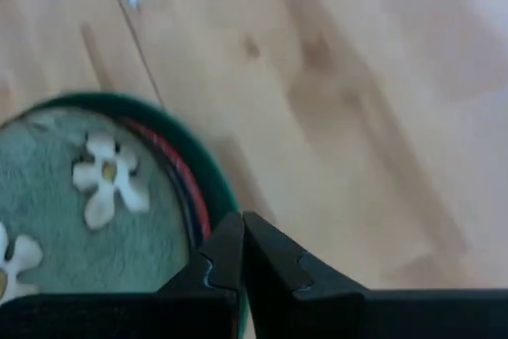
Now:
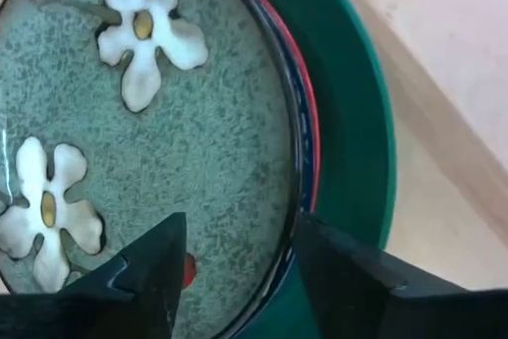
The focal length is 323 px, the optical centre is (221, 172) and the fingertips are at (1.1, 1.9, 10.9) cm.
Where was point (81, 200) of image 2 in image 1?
[31, 284]
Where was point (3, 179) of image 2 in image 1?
out of view
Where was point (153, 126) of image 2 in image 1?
[102, 243]
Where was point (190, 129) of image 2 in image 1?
[128, 253]
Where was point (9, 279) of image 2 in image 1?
out of view
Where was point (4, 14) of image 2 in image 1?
[2, 131]
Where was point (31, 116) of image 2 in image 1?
[3, 205]
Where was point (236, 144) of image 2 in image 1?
[157, 272]
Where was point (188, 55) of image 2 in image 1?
[137, 204]
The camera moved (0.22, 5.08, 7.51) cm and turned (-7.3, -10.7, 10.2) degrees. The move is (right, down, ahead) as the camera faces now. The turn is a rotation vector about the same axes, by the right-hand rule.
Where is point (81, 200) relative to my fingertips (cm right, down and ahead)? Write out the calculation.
Same point in image 1: (31, 284)
Lens distortion: small
Without the rotation = (31, 284) rotated by (7.3, 10.7, -10.2) degrees = (126, 256)
Parallax in y = 256 - 200 = 56 px
Pixels from centre = 256 - 172 = 84 px
Depth = (focal length * move down - pixels from centre * move ahead) / parallax = (323 * 5.08 - 84 * 7.51) / 56 = (1640.84 - 630.84) / 56 = 1010 / 56 = 18.0 cm
Right of the camera = (x - centre x) * depth / focal length = (81 - 221) * 18.0 / 323 = -7.8 cm
Down from the camera = (y - centre y) * depth / focal length = (200 - 172) * 18.0 / 323 = 1.6 cm
From the fingertips = (right, down, depth) - fingertips = (-7.8, 1.6, 18.0) - (1.1, 1.9, 10.9) = (-8.9, -0.3, 7.1) cm
Between the fingers? no
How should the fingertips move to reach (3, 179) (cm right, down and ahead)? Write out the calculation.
Same point in image 1: out of view, so can't triangulate
Depth by eye: about 19.6 cm
Right of the camera: about -13.4 cm
Down from the camera: about 0.4 cm
From the fingertips = (right, down, depth) - fingertips = (-13.4, 0.4, 19.6) - (1.1, 1.9, 10.9) = (-14.5, -1.5, 8.7) cm
Between the fingers? no
